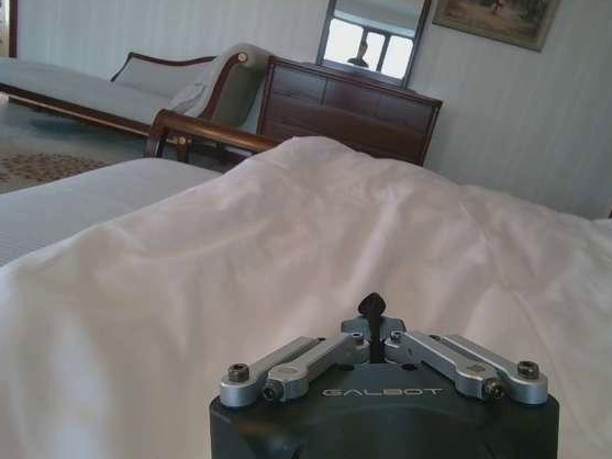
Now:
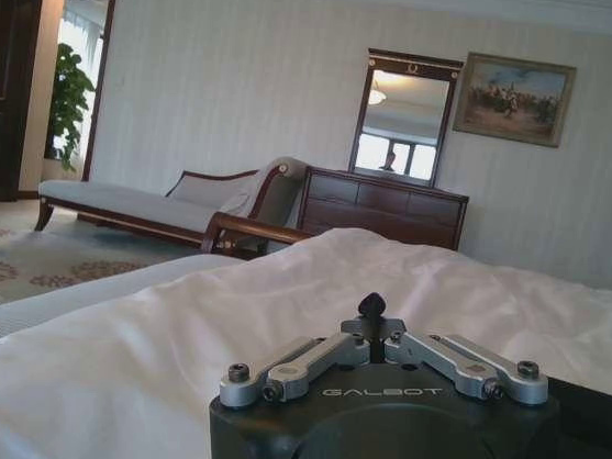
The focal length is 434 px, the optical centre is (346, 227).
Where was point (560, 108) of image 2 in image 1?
[551, 5]
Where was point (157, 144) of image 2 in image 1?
[96, 17]
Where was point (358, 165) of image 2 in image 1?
[327, 56]
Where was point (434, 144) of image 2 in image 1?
[411, 37]
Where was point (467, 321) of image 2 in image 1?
[432, 275]
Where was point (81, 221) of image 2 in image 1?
[14, 104]
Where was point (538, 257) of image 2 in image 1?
[505, 167]
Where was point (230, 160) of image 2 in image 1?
[183, 43]
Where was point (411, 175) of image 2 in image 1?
[383, 71]
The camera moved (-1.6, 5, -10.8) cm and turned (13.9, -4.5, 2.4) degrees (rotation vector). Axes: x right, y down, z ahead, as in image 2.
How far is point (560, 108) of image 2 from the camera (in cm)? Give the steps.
In image 1: (551, 5)
Lens distortion: small
With the camera's turn undone = (551, 5) rotated by (-13.9, 4.5, -2.4) degrees = (566, 111)
Shift in x = 566 - 560 = 6 px, too small to triangulate
Depth ~ 328.1 cm
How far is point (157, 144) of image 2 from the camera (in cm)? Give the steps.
In image 1: (96, 17)
Lens distortion: small
With the camera's turn undone = (96, 17) rotated by (-13.9, 4.5, -2.4) degrees = (151, 149)
Shift in x = 151 - 157 = -6 px, too small to triangulate
Depth ~ 380.6 cm
